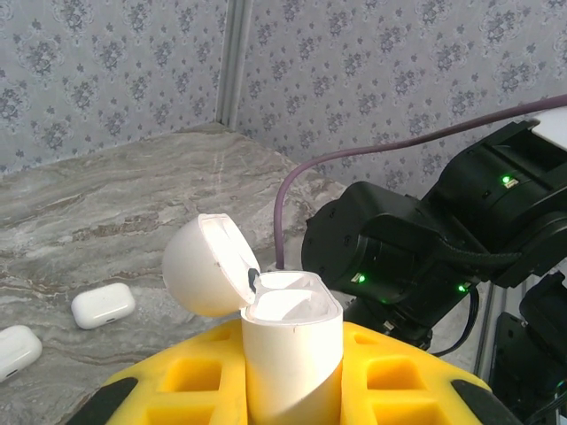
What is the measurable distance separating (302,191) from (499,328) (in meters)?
0.401

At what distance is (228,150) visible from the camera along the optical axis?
0.775 m

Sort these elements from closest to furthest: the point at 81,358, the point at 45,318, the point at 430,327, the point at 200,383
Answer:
the point at 200,383 → the point at 430,327 → the point at 81,358 → the point at 45,318

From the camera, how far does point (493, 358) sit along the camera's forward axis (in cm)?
44.2

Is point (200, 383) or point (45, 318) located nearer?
point (200, 383)

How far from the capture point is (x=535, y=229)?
0.641ft

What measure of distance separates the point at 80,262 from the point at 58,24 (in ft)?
1.247

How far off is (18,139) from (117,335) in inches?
15.92

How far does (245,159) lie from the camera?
760mm

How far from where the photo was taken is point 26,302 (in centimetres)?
37.2

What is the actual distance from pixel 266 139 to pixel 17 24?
54.3 centimetres

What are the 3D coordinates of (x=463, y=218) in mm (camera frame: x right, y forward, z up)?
(117, 230, -3)

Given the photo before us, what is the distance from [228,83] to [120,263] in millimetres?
598

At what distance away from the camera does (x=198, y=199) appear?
0.598 m

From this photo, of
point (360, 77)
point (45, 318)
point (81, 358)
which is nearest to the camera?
point (81, 358)

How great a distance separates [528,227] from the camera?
0.199 meters

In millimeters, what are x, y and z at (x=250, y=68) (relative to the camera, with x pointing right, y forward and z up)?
(-94, 863, 360)

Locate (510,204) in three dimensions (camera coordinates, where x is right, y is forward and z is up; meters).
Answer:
(0.130, 0.201, 0.005)

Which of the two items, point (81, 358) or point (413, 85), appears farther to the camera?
point (413, 85)

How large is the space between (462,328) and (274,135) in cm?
61.7

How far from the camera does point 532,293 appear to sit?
382mm

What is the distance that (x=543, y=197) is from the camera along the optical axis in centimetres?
19.2
